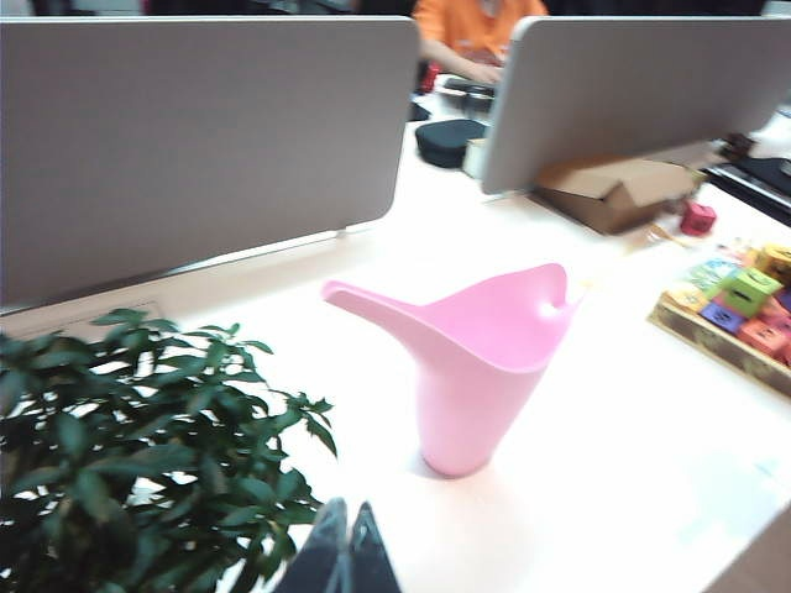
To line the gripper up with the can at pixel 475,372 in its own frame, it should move 64 mm right and 202 mm down.
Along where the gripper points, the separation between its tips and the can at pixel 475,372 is 315 mm.
